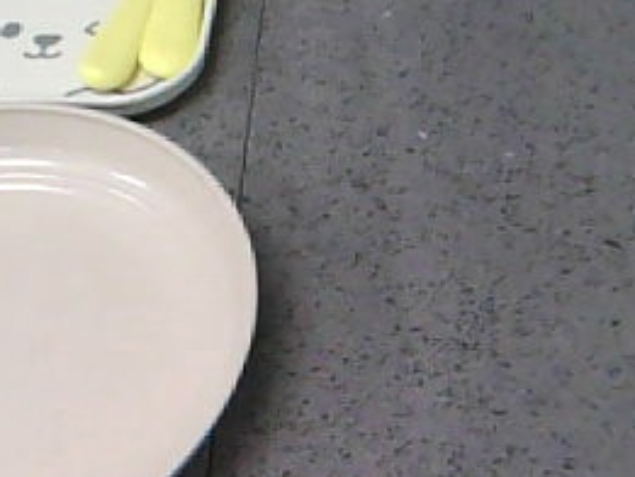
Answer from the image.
**Question:** Find the depth of the spot at 66,135.
**Answer:** Somewhere near 42.5 centimeters.

**Question:** how far is the spot at 222,47 from the spot at 66,135 in real life
**Answer:** 8.9 centimeters

**Question:** Need the closer of the spot at 412,220 and the spot at 222,47 to the camera.
**Answer:** The spot at 412,220, I think.

**Question:** I need to know which is nearer the camera, the spot at 363,431 or the spot at 492,183.
**Answer:** That's the spot at 363,431.

**Question:** Would the spot at 597,341 be farther from the viewpoint than the spot at 229,98? (yes/no)
**Answer:** no

**Question:** Q: distance between the spot at 363,431 and the spot at 412,220?
**Answer:** That's roughly 8.9 centimeters.

**Question:** In three-dimensional space, how far apart are the spot at 597,341 and the spot at 492,183?
**Answer:** Roughly 7.5 centimeters in a straight line.

